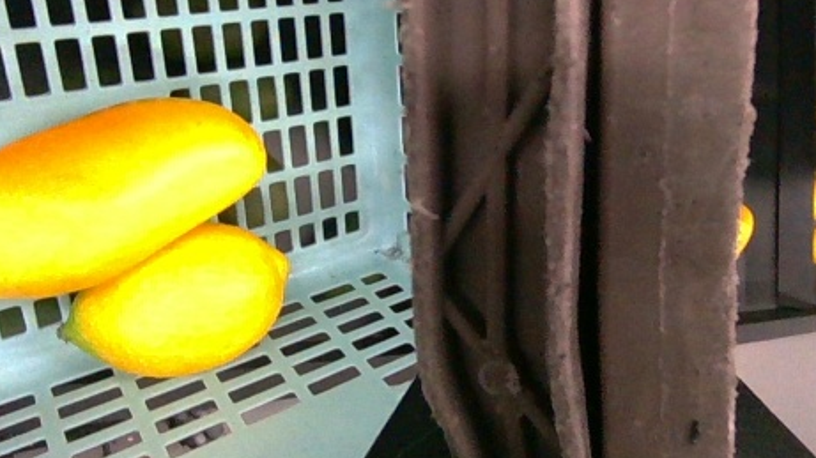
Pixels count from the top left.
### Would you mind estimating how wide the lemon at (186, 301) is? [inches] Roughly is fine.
roughly 2 inches

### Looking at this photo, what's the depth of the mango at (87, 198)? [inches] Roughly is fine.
roughly 9 inches

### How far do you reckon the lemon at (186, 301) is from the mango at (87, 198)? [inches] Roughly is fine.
roughly 2 inches

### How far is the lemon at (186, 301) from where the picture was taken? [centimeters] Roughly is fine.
roughly 27 centimeters

